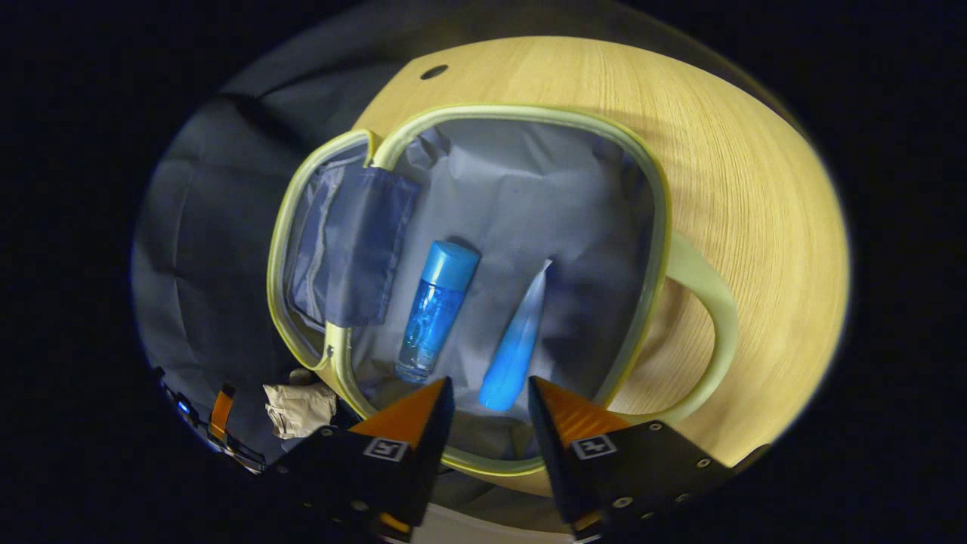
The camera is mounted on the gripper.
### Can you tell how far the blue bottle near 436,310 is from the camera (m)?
0.180 m.

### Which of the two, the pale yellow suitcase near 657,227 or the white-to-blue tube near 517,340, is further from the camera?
The white-to-blue tube.

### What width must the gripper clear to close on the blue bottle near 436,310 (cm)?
3.5 cm.

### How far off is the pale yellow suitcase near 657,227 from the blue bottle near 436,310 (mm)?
159 mm.

